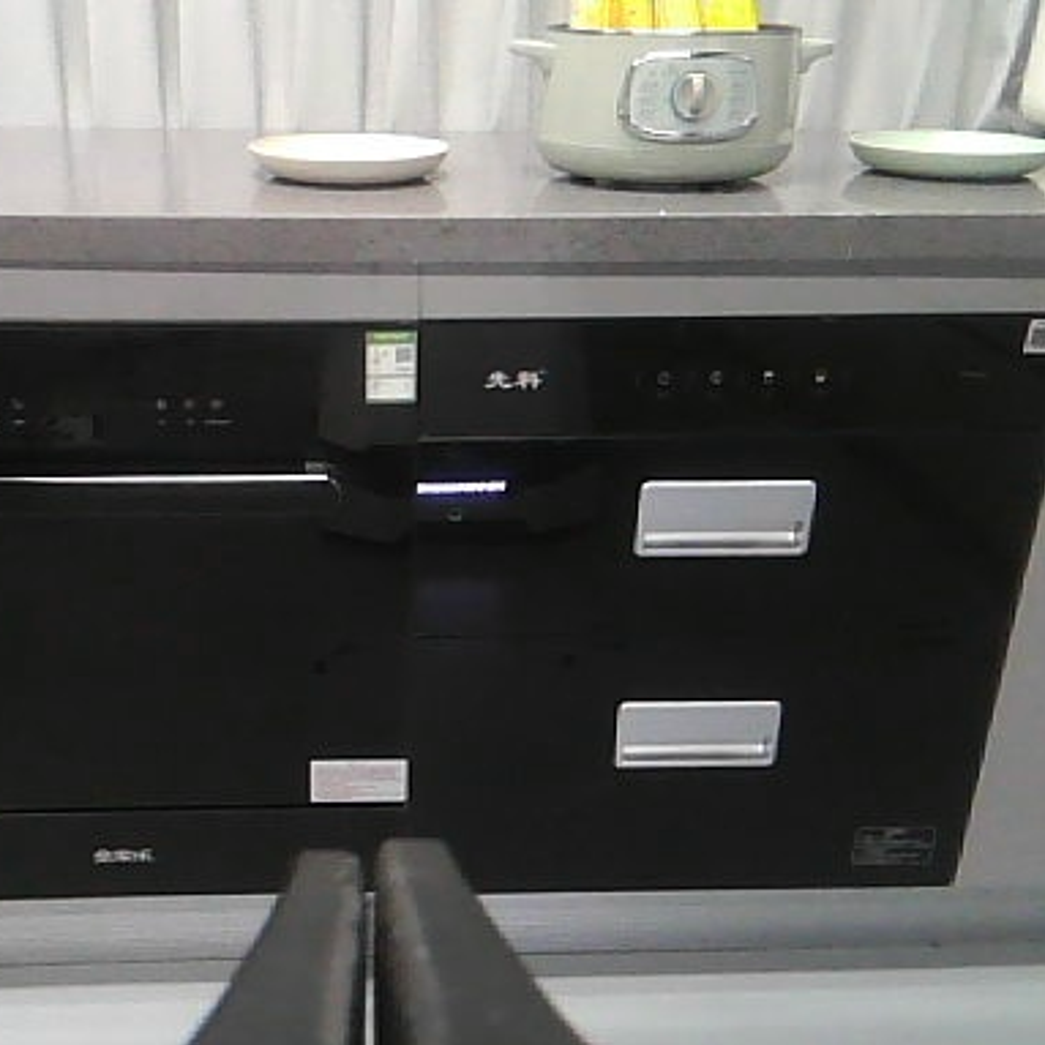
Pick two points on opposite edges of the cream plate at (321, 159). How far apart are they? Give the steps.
Physical size: about 17.0 cm
Edges: (257, 159), (440, 159)
Size in pixels = 440 - 257 = 183 px
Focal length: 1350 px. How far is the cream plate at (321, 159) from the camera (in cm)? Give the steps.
Distance from the camera = focal length * physical size / size in pixels = 1350 * 17.0 / 183 = 125.4 cm
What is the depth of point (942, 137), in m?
1.42
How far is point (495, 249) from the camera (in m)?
1.13
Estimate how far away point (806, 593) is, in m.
1.30
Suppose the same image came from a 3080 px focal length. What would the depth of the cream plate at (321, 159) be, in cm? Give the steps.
Distance from the camera = focal length * physical size / size in pixels = 3080 * 17.0 / 183 = 286.1 cm
